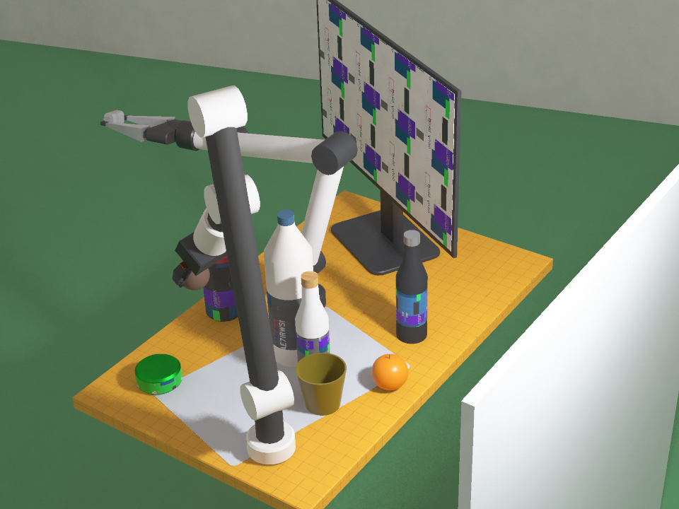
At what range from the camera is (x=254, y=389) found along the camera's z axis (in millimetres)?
2010

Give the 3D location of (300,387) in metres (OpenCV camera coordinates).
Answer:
(-0.068, 0.235, 2.161)

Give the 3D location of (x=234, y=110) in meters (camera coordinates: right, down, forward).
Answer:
(-0.157, -0.215, 1.823)

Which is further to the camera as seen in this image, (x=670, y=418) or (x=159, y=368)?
(x=670, y=418)

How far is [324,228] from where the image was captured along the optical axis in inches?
91.31

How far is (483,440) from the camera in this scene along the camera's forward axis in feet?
5.532

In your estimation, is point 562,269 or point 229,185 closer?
point 229,185

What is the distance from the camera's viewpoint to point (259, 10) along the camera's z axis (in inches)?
185.32

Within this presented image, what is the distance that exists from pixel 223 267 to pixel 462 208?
5.668ft

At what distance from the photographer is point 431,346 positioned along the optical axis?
92.07 inches

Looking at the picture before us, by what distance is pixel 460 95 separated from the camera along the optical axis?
2167 mm

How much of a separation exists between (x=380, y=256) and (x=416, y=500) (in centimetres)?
64.9

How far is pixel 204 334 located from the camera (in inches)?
94.20

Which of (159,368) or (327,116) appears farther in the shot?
(327,116)

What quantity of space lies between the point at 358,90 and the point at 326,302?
449 millimetres

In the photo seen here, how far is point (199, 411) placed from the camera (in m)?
2.199

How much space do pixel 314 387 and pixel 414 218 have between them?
0.495m
